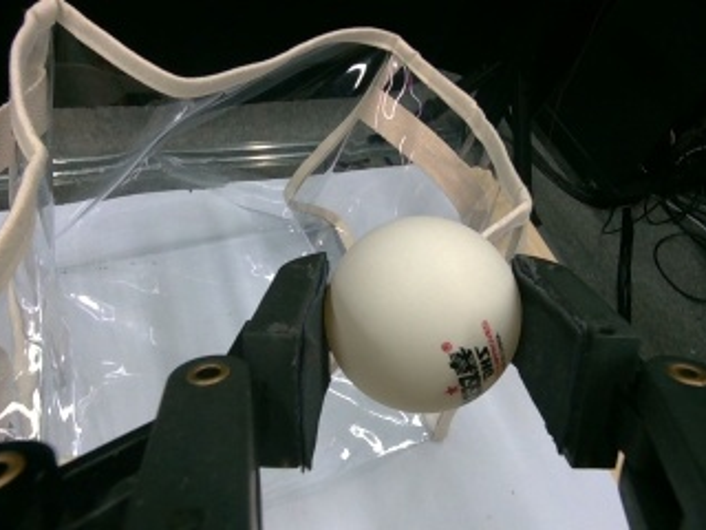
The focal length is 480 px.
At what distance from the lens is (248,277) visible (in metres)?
0.391

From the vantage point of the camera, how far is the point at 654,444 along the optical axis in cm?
6.3

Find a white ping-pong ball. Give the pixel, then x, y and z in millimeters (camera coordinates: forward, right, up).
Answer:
(422, 310), at (81, 12, -8)

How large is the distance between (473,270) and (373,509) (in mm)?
274

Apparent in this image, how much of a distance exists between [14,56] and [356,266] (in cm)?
18.5

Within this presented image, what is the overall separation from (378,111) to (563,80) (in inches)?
49.32

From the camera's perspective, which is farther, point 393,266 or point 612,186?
point 612,186

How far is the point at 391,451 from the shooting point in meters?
0.332

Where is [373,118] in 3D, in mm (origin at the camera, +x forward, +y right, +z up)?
(338, 15, 104)

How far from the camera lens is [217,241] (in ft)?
1.322

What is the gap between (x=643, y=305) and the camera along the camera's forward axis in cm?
129.0

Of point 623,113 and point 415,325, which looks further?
point 623,113

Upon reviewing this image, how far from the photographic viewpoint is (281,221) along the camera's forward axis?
42.7 cm

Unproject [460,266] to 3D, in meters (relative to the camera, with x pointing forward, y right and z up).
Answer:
(0.084, 0.019, 0.000)

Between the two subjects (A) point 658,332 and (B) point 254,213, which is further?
(A) point 658,332

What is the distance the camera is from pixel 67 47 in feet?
0.766

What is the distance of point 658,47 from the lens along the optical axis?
1.167m

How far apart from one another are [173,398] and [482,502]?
317 mm
